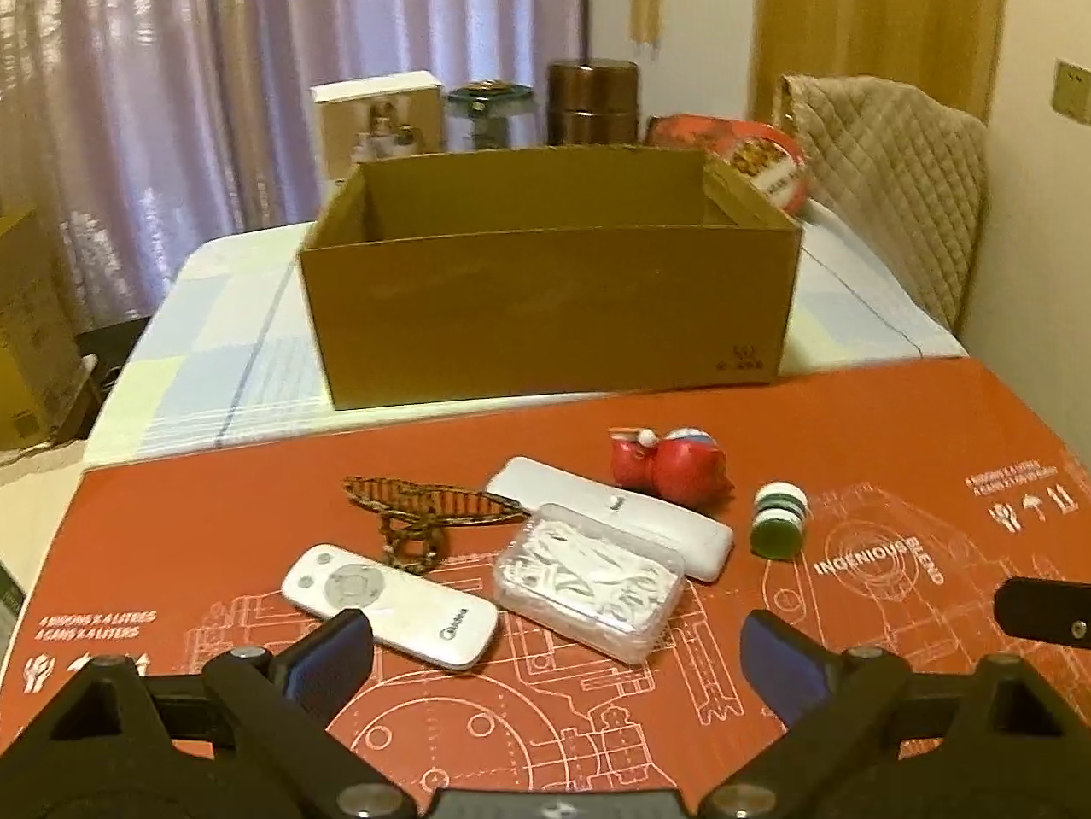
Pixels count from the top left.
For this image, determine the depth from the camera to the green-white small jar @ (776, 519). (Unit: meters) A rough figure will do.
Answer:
0.33 m
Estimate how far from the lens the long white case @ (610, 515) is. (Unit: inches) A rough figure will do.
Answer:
14 in
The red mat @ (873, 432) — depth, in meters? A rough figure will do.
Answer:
0.43 m
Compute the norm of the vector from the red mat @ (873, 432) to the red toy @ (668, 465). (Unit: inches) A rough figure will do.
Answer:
7 in
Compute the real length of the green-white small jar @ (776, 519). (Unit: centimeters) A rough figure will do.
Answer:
4 cm
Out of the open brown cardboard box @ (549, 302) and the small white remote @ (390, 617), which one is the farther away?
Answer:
The open brown cardboard box
